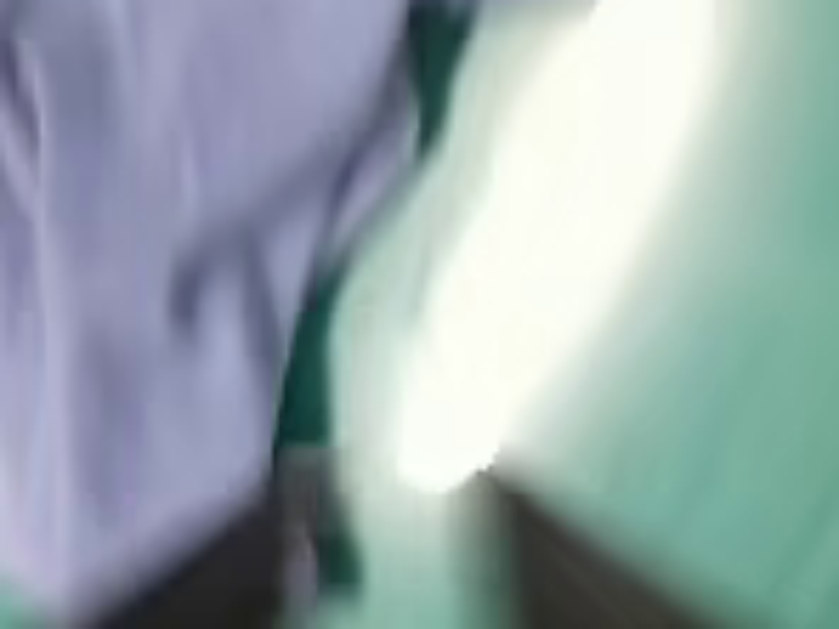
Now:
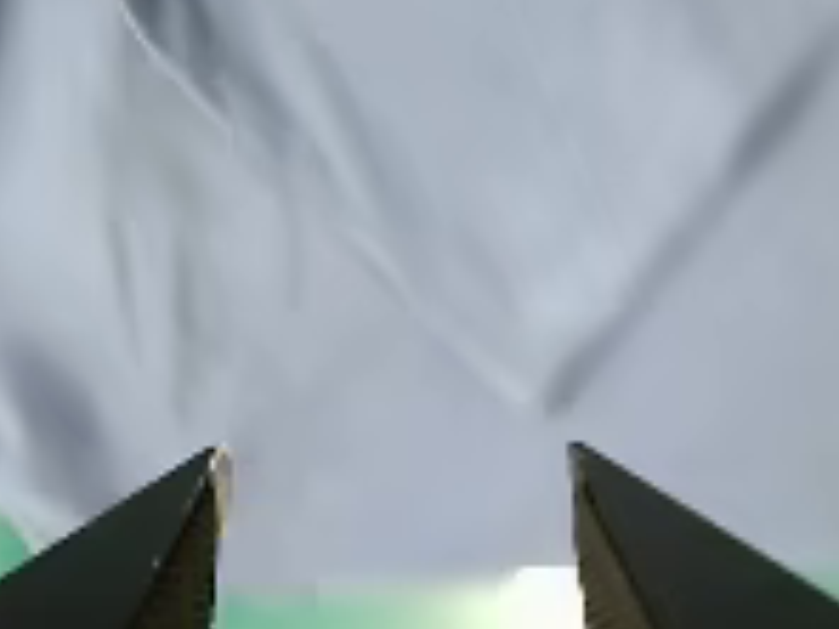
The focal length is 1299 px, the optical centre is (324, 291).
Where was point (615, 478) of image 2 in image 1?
on the gripper
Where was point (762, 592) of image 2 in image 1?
on the gripper
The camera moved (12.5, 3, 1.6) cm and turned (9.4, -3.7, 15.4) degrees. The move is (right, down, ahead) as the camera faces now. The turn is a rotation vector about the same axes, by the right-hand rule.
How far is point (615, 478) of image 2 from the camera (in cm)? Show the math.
In image 1: it moves with the camera, so can't triangulate
Depth by eye: about 15.2 cm
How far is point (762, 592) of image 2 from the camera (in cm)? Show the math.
In image 1: it moves with the camera, so can't triangulate
Depth by eye: about 11.9 cm
